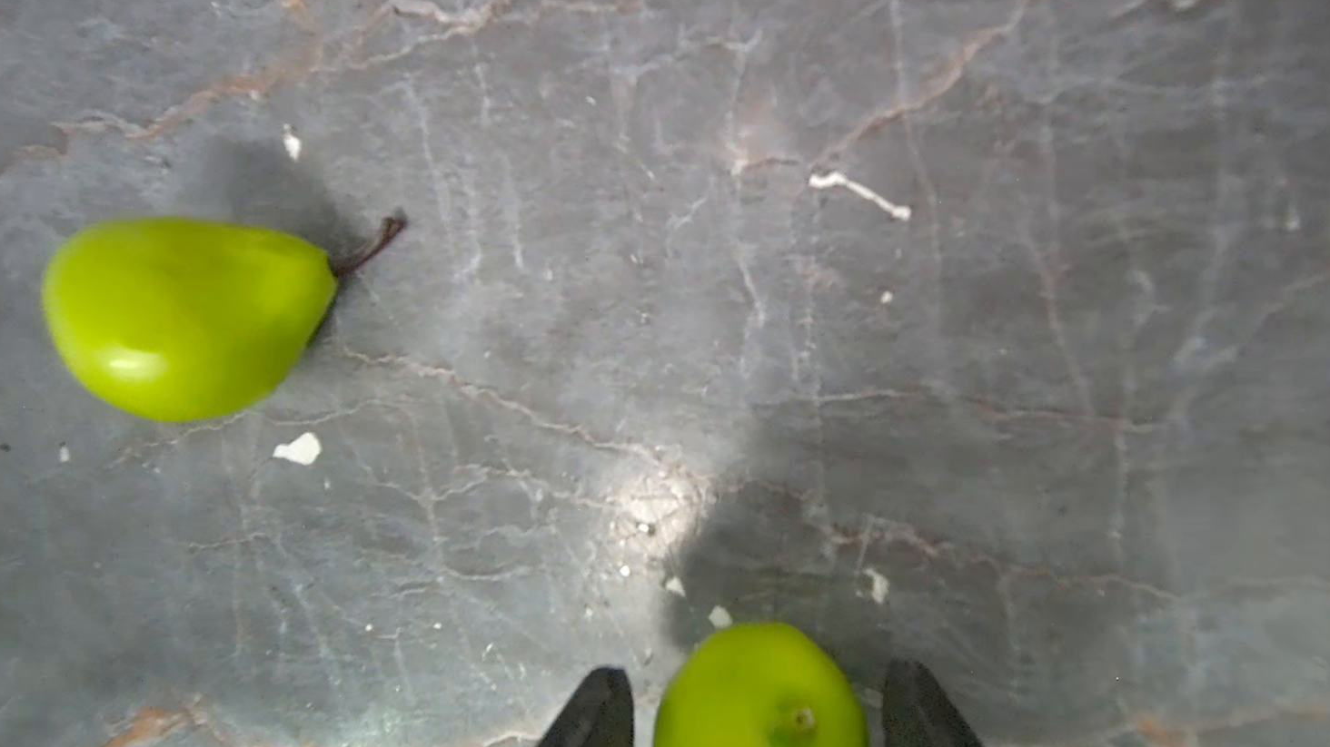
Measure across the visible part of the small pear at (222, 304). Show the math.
Real size ≈ 2.8 cm
Edges: (222, 224), (224, 415)
Size in the image = √((224 - 222)² + (415 - 224)²) = 191 px
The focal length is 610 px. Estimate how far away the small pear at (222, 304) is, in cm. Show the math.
Distance = focal length · real size / size in the image = 610 · 2.8 / 191 = 8.9 cm
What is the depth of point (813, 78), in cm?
8.9
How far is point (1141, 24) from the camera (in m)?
0.079
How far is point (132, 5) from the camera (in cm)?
11.3
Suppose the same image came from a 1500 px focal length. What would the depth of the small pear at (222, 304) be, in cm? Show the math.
Distance = focal length · real size / size in the image = 1500 · 2.8 / 191 = 22.0 cm
